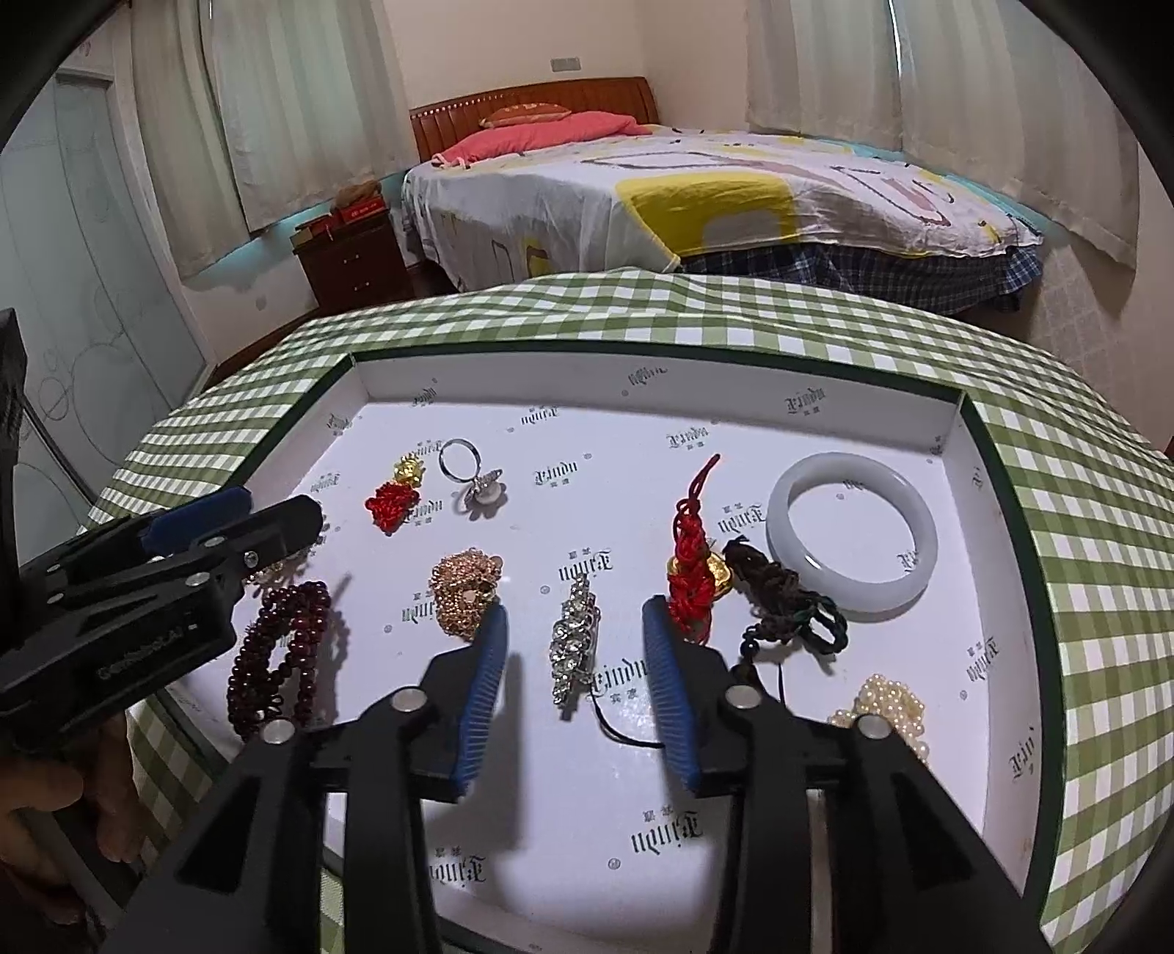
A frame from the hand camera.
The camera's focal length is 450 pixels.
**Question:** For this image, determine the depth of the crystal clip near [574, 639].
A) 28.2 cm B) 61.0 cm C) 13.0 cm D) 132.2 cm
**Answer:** C

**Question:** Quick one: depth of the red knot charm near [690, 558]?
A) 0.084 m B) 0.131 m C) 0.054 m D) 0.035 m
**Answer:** B

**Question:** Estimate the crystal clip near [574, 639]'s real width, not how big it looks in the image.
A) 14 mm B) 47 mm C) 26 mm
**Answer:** A

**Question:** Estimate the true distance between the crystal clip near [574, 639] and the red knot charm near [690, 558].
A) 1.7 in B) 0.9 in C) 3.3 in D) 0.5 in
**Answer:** A

